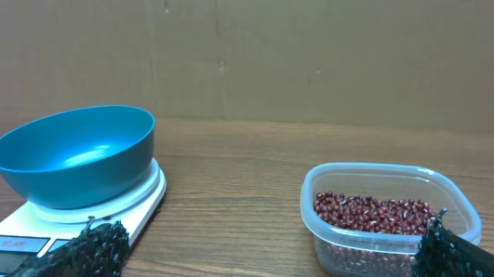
1. 200 millimeters forward along the gripper axis — would that still leave it short of the white scale @ <36, 234>?
no
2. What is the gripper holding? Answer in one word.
Nothing
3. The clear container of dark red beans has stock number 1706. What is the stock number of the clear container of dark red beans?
Its stock number is 1706.
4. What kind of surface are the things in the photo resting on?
A brown wooden surface
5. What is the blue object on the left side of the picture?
A blue bowl
